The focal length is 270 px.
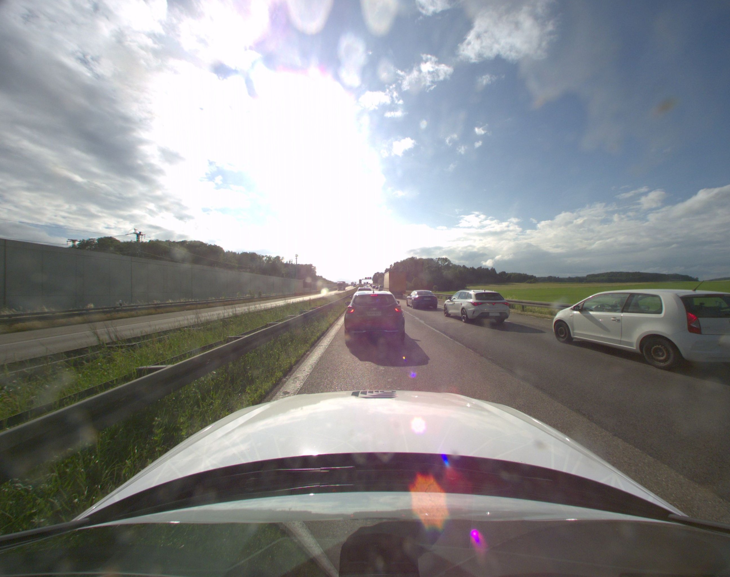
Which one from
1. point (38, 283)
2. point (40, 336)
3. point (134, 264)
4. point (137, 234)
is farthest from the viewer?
point (137, 234)

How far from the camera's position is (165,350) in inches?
160

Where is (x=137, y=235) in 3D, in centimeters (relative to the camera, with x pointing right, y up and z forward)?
(-4705, 1030, 5521)

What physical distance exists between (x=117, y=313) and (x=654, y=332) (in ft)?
93.5

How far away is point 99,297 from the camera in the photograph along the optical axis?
25.5 meters

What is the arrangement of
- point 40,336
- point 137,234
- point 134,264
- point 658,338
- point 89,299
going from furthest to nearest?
point 137,234 > point 134,264 > point 89,299 > point 40,336 > point 658,338

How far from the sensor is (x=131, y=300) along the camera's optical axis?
2898cm

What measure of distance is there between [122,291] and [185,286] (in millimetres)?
9763

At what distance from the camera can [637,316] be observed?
5.48 meters

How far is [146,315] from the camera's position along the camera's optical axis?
22.7 meters

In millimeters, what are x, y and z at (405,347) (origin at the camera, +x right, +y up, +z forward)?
(910, -1538, 7042)

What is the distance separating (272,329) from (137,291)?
1306 inches

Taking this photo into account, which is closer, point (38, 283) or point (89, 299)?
point (38, 283)

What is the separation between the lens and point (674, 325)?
4877 millimetres

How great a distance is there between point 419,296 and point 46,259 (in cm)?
2907

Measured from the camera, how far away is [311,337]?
27.2 feet

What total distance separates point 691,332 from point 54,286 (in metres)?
35.2

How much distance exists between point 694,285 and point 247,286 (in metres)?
61.1

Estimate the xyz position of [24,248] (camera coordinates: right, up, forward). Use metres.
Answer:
(-25.32, 2.78, 20.04)

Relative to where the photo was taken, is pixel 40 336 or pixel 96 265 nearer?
pixel 40 336

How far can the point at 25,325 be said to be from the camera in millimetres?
14738

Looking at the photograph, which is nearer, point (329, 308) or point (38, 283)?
point (329, 308)

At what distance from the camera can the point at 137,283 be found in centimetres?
2984
